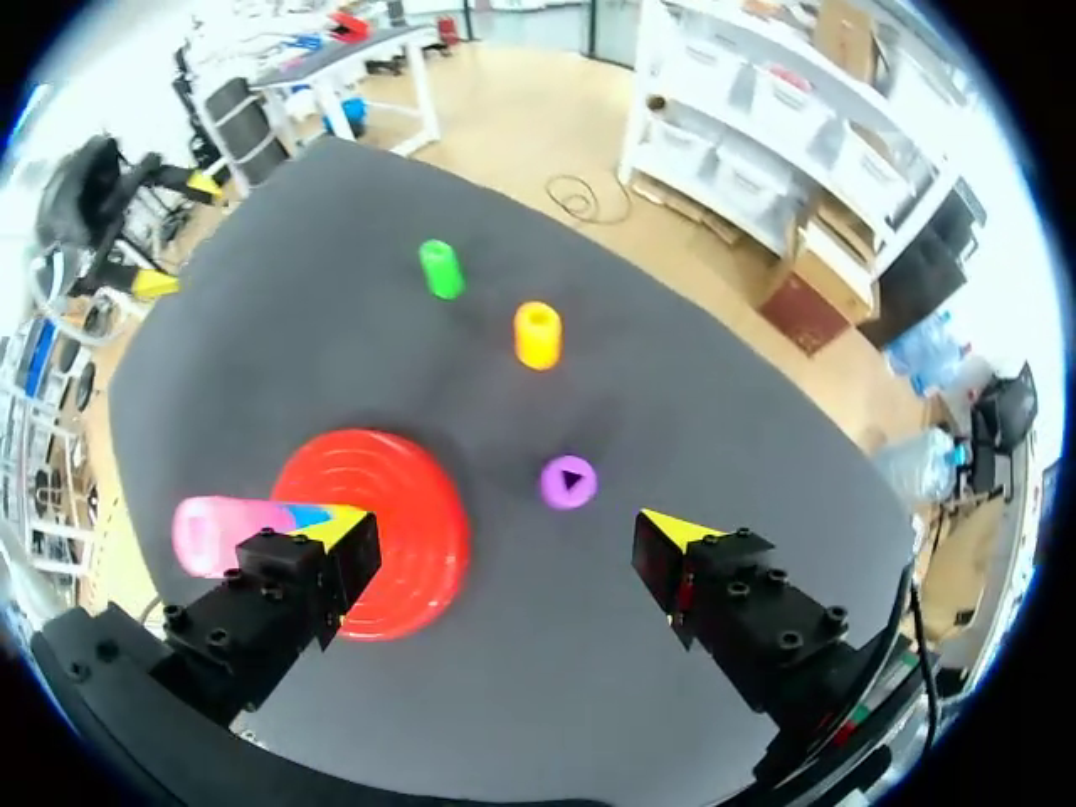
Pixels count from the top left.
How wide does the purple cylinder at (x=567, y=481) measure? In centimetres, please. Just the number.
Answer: 3.5
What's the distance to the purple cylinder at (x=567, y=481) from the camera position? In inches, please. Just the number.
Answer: 8.5
